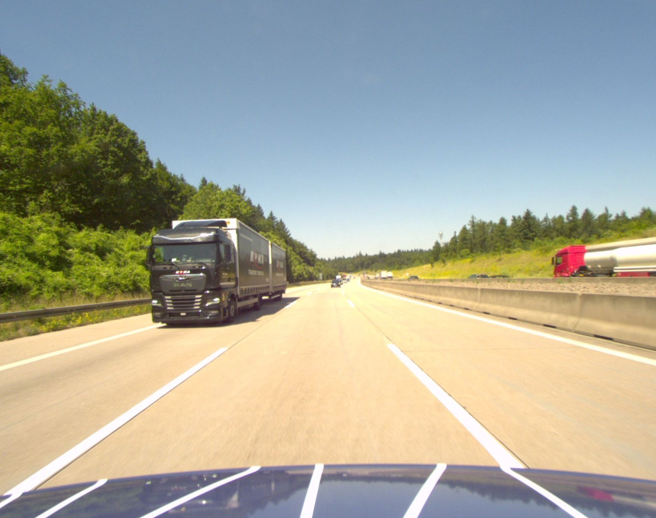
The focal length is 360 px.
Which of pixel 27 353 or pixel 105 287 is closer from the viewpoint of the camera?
pixel 27 353

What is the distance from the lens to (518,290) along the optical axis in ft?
48.9

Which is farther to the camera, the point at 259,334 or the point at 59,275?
the point at 59,275

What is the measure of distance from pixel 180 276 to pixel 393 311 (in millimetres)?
9721

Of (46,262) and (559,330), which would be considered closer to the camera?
(559,330)

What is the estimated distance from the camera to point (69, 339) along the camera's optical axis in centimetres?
1080

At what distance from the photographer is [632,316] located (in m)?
7.61

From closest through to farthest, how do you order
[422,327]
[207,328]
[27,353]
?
[27,353], [422,327], [207,328]

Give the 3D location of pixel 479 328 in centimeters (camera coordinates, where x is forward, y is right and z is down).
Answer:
(1142, 474, 220)

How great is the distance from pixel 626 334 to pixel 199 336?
10.6m

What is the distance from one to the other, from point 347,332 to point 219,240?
540 cm

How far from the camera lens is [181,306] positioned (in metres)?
11.9

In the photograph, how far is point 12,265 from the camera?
17155 millimetres

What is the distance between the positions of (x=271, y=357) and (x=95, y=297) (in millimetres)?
16934

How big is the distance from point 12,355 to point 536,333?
13650mm

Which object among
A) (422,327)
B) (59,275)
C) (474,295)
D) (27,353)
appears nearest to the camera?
(27,353)

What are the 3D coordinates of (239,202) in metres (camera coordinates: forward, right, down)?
(45.35, -11.22, -6.92)

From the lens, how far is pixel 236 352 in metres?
8.23

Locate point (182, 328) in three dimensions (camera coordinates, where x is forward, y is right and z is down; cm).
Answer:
(1261, -521, 251)

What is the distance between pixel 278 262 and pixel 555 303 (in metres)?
17.9

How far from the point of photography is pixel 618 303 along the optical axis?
8.06 meters

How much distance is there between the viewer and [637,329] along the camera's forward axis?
24.5 ft

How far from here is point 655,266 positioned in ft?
72.0
